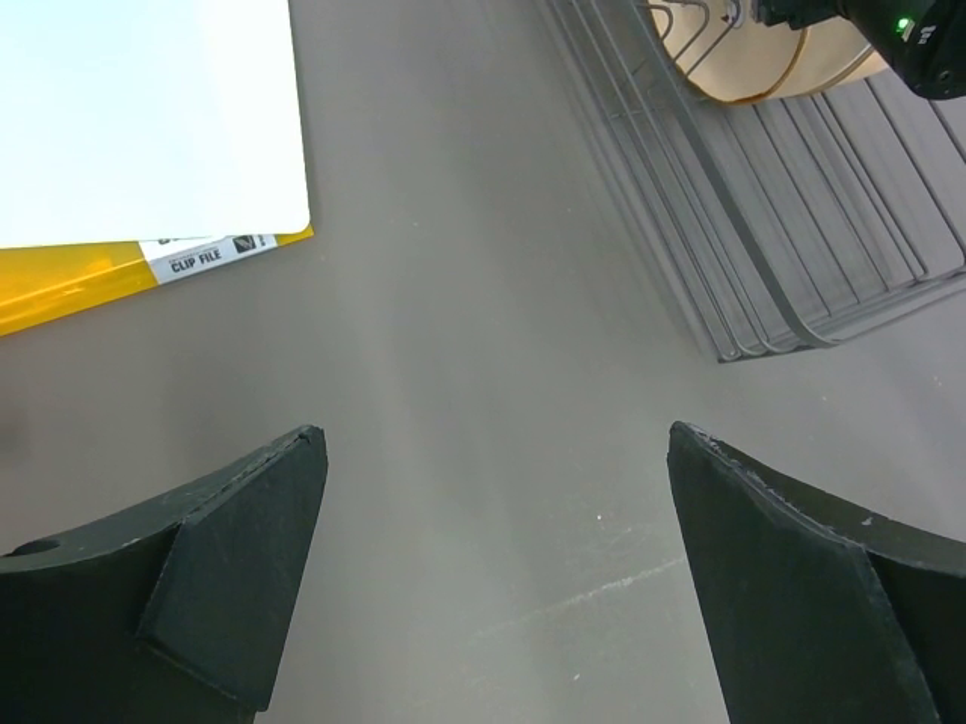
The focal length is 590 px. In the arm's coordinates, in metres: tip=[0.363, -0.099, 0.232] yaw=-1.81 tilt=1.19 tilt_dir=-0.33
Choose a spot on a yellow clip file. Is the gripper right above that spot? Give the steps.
Yellow clip file: pixel (91, 288)
Where the gripper would land: (416, 503)
Error right in the picture ≈ -0.188 m
Error up in the picture ≈ 0.111 m
Picture right, in the arm's axes = (cos(yaw), sin(yaw)) = (cos(-1.81), sin(-1.81)) = (-0.237, -0.972)
Picture up, in the arm's axes = (-sin(yaw), cos(yaw)) = (0.972, -0.237)
Move = error right · picture right + error up · picture up = -0.188 · (-0.237, -0.972) + 0.111 · (0.972, -0.237) = (0.152, 0.156) m
New position = tip + move = (0.363, -0.099) + (0.152, 0.156) = (0.515, 0.057) m
Length of the move = √(0.152² + 0.156²) = 0.218 m
Lined up (within 0.02 m)? 0.218 ≥ 0.02, so no
